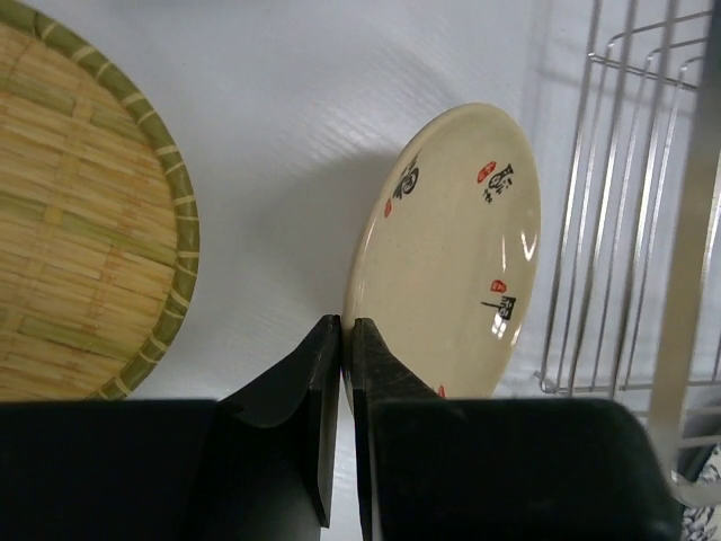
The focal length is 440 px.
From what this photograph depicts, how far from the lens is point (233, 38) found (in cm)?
20.5

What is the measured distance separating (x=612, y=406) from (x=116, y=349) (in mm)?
201

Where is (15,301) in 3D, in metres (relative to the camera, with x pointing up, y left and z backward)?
(-0.010, 0.142, -0.178)

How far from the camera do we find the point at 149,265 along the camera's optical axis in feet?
0.614

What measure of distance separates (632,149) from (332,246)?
0.227 meters

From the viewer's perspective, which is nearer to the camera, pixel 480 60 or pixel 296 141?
pixel 296 141

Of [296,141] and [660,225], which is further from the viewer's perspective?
[660,225]

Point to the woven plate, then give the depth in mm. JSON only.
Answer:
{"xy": [79, 214], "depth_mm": 180}

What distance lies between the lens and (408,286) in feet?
0.587

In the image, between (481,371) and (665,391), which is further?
(481,371)

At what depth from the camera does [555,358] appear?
29.7 cm

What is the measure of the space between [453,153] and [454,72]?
0.321 ft

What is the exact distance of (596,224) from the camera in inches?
11.72

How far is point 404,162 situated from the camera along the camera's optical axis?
14.2cm

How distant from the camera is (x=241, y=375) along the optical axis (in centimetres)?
22.3

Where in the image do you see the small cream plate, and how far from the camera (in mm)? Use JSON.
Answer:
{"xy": [451, 242], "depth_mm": 197}

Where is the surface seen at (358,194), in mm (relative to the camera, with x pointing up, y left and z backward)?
(44, 2, -234)

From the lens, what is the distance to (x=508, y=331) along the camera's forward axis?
23.7 centimetres

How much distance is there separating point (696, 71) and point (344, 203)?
0.290 m
